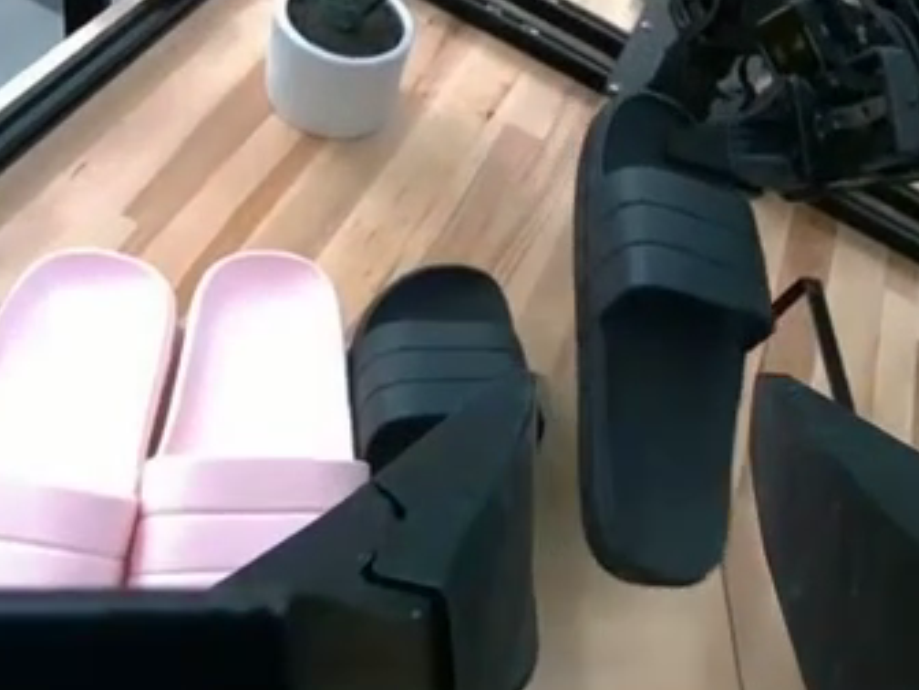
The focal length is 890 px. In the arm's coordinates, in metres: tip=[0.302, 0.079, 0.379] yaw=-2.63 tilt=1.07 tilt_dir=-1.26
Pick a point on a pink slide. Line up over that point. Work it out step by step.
Pink slide: at (1, 513)
Going straight down, the gripper lands: below the image
Gap right in the image ≈ -0.141 m
Gap up in the image ≈ 0.085 m
Image right, in the arm's axes = (cos(yaw), sin(yaw)) = (cos(-2.63), sin(-2.63)) = (-0.872, -0.490)
Image up, in the arm's axes = (-sin(yaw), cos(yaw)) = (0.490, -0.872)
Move = gap right · image right + gap up · image up = -0.141 · (-0.872, -0.490) + 0.085 · (0.490, -0.872) = (0.165, -0.005) m
Target = tip + move = (0.302, 0.079) + (0.165, -0.005) = (0.467, 0.074) m
Distance to move = √(0.165² + (-0.005)²) = 0.165 m
Lined up before moving (within 0.02 m)? 0.165 ≥ 0.02, so no
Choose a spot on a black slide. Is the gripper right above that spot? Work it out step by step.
Black slide: at (657, 488)
Going straight down, the gripper lands: below the image
Gap right in the image ≈ 0.132 m
Gap up in the image ≈ 0.139 m
Image right, in the arm's axes = (cos(yaw), sin(yaw)) = (cos(-2.63), sin(-2.63)) = (-0.872, -0.490)
Image up, in the arm's axes = (-sin(yaw), cos(yaw)) = (0.490, -0.872)
Move = gap right · image right + gap up · image up = 0.132 · (-0.872, -0.490) + 0.139 · (0.490, -0.872) = (-0.047, -0.186) m
Target = tip + move = (0.302, 0.079) + (-0.047, -0.186) = (0.255, -0.107) m
Distance to move = √((-0.047)² + (-0.186)²) = 0.192 m
Lined up (within 0.02 m)? 0.192 ≥ 0.02, so no
